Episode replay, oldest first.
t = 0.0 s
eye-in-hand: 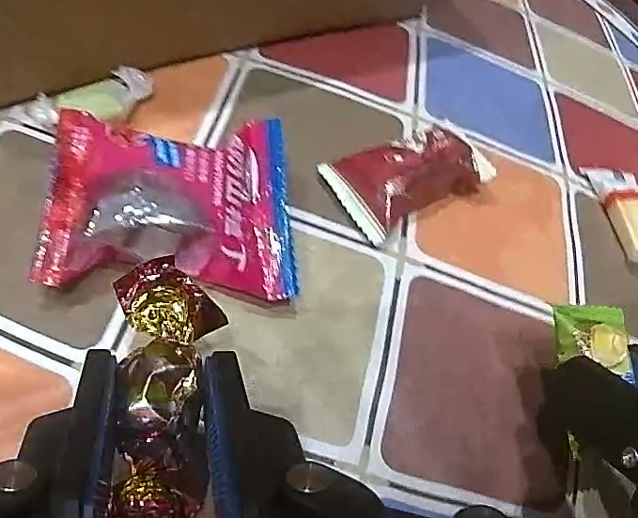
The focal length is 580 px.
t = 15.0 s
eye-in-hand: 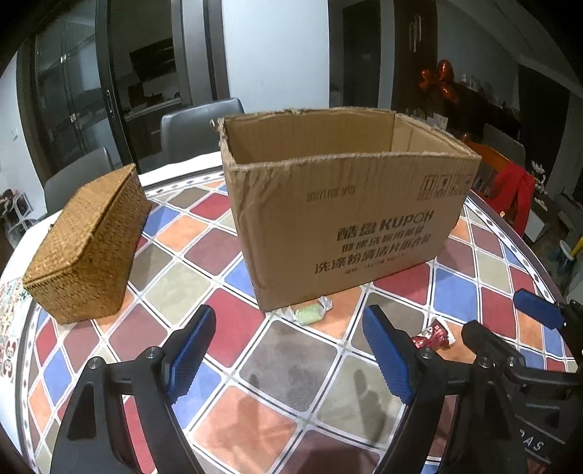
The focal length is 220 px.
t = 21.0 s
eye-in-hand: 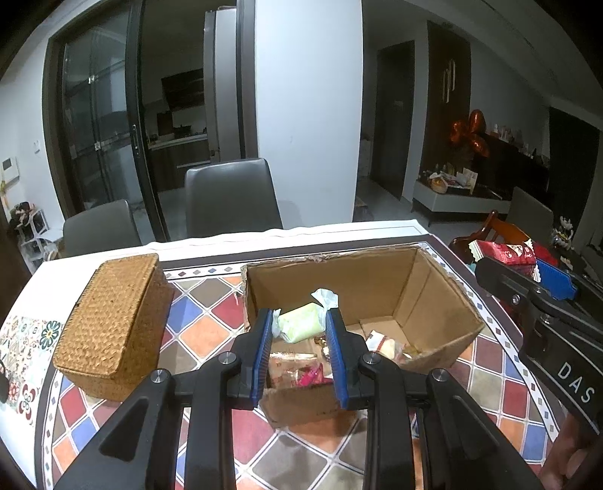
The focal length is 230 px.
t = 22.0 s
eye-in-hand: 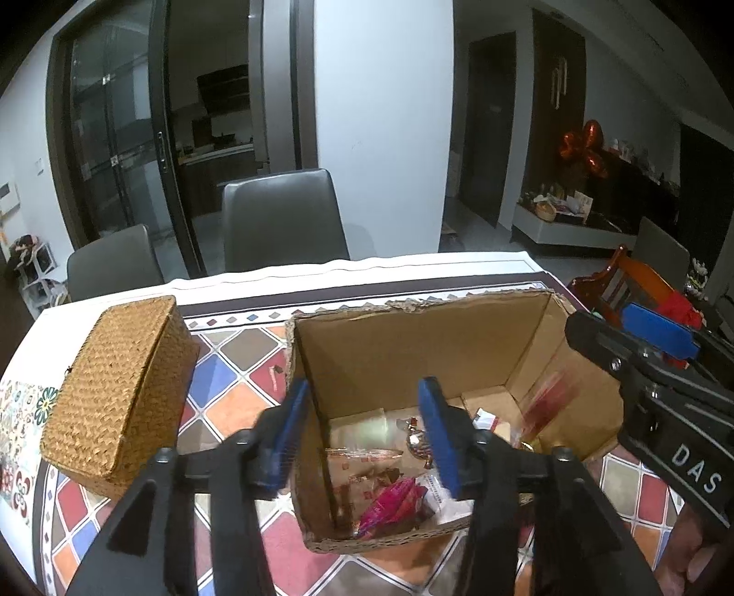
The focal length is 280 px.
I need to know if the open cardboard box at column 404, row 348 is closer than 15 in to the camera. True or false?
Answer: True.
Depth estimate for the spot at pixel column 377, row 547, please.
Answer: 3.4 in.
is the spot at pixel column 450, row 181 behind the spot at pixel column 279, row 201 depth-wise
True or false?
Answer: True.
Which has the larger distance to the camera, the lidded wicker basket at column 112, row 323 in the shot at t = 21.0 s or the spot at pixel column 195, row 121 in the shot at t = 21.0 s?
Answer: The spot at pixel column 195, row 121 in the shot at t = 21.0 s.
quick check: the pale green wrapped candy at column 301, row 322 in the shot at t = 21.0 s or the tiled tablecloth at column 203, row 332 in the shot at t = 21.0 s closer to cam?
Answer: The pale green wrapped candy.
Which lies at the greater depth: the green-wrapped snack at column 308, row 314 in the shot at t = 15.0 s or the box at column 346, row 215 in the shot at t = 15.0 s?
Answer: The green-wrapped snack.
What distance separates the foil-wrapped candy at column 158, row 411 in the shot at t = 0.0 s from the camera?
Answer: 4.0 in.
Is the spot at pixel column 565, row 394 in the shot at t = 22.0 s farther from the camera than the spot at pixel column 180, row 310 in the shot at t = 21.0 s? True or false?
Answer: False.
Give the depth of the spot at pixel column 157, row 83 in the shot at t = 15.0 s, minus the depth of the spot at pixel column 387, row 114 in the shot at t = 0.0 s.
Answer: 78.7 in.
